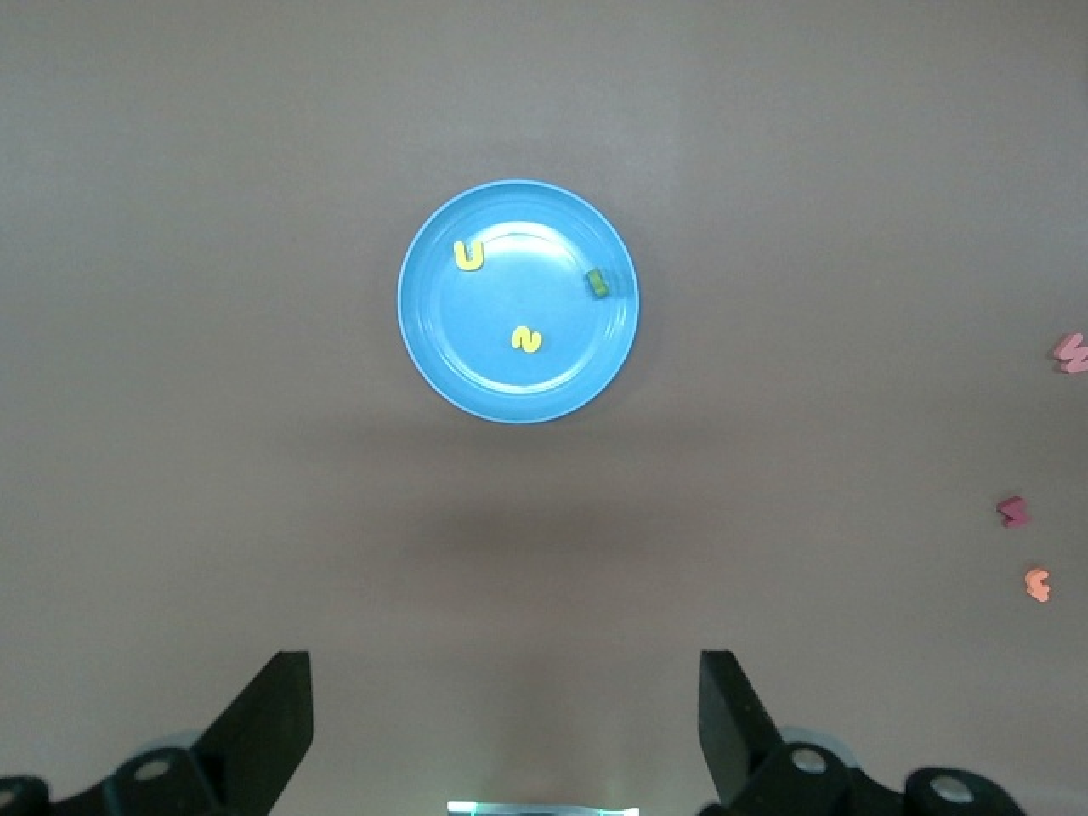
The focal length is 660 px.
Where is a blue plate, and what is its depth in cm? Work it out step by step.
Position in the image: (519, 339)
Edge pixels: (518, 181), (518, 422)
Span in the image = 422 - 181 = 241 px
Real span ~ 19.7 cm
Distance from the camera = focal length * real span / span in the image = 660 * 19.7 / 241 = 54.0 cm
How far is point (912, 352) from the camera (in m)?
0.571
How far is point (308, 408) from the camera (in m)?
0.584
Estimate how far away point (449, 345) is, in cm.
56.6
